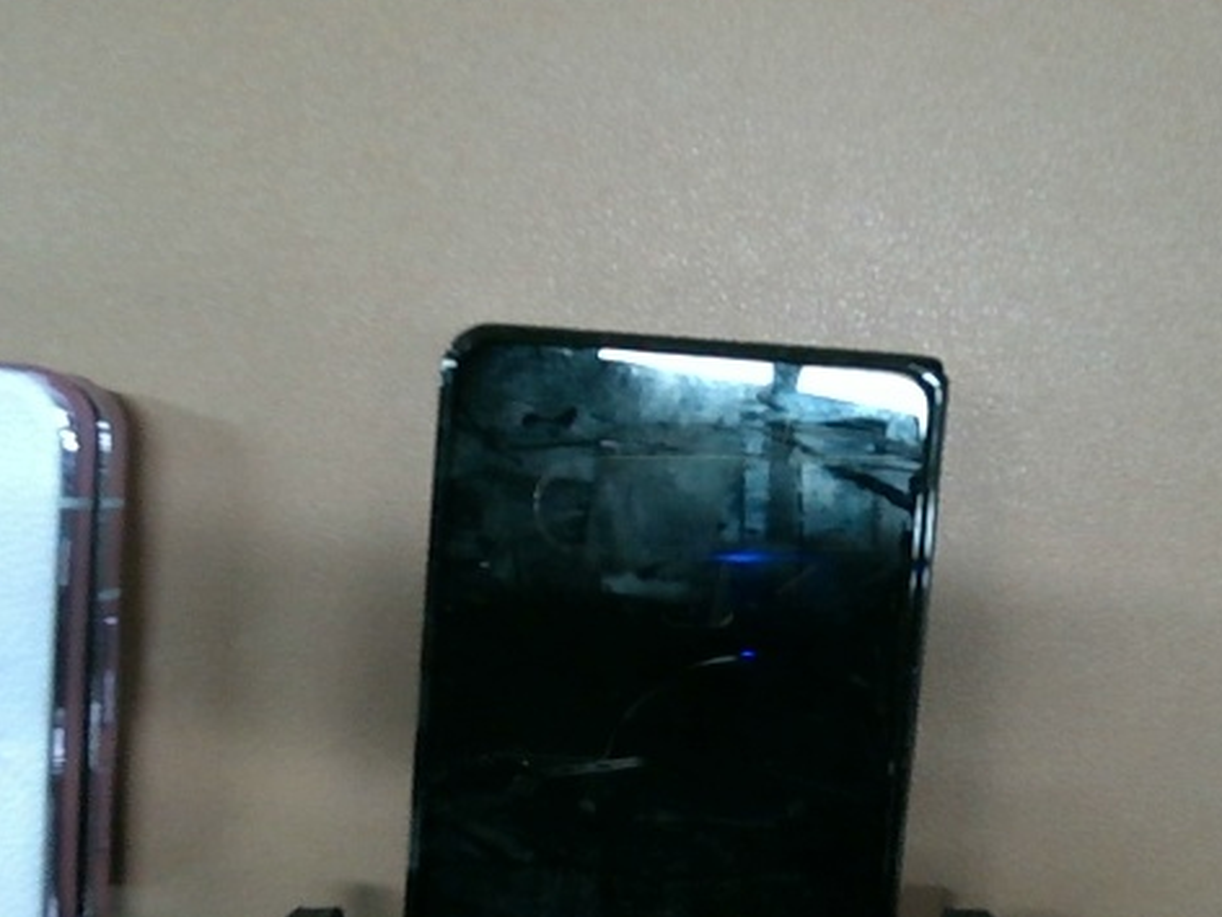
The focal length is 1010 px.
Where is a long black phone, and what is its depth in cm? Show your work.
Position in the image: (671, 749)
Opposite edges: (414, 741), (908, 774)
Span in pixels = sqrt((908 - 414)^2 + (774 - 741)^2) = 495 px
Physical span ≈ 7.0 cm
Distance from the camera = focal length * physical span / span in pixels = 1010 * 7.0 / 495 = 14.3 cm
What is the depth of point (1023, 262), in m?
0.145
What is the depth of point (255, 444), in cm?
15.3
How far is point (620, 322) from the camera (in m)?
0.148
